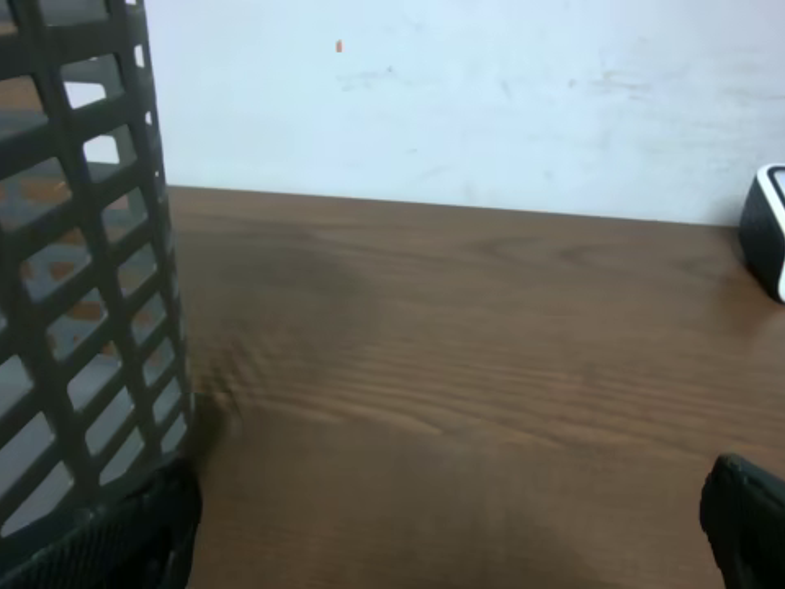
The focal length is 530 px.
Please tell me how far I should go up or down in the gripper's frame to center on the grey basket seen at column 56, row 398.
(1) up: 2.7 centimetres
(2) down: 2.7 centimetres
(2)
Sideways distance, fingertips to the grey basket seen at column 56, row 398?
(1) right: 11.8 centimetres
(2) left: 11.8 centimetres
(2)
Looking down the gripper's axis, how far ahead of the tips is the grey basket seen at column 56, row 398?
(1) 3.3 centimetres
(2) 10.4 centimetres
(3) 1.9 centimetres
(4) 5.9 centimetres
(4)
